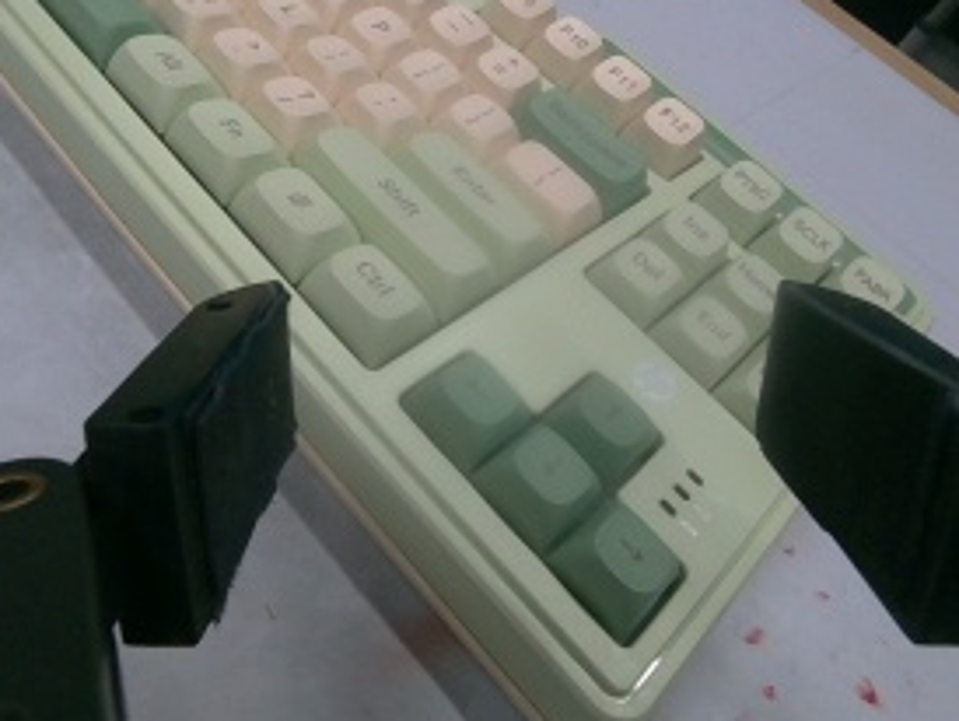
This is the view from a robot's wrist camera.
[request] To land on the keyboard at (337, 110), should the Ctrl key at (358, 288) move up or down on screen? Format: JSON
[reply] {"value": "up"}
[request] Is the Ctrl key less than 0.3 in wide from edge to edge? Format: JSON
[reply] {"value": false}
